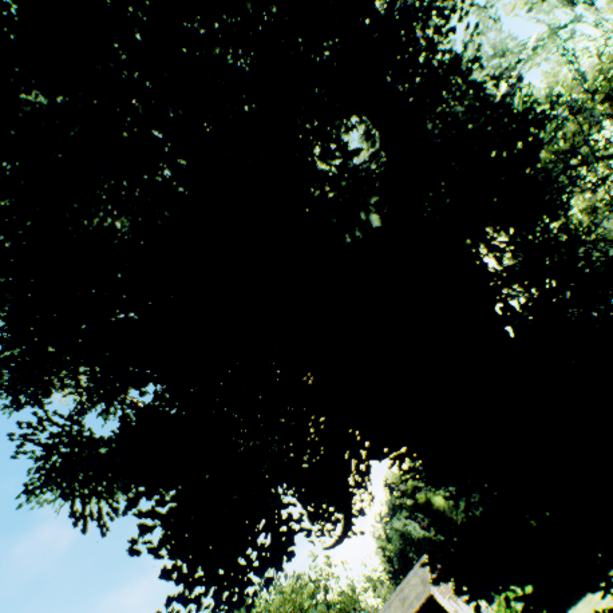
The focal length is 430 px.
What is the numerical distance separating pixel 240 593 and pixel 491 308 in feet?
35.1

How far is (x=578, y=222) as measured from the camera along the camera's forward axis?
47.9m

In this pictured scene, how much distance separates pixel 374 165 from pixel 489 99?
5.22 meters

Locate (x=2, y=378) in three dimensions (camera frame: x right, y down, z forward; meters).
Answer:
(-13.56, 3.20, 17.50)

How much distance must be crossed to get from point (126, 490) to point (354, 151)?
10.9m

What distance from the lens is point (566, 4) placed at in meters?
13.9

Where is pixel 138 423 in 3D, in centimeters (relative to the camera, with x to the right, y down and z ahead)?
(-612, 425, 1456)

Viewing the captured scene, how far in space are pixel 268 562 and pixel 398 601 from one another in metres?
30.3

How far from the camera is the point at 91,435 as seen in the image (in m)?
16.1

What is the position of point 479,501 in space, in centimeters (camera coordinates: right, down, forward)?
(491, 569, 1249)

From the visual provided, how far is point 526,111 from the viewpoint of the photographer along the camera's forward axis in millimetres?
18639

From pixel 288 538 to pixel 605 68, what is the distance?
135ft

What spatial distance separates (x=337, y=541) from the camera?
13386 mm

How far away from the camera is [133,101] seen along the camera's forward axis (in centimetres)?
1539

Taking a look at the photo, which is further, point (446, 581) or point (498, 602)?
point (498, 602)

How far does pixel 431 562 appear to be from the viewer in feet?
33.9

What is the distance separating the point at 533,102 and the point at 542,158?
13.8 m

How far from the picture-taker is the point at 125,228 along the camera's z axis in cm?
1863

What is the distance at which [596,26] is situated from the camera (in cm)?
1419
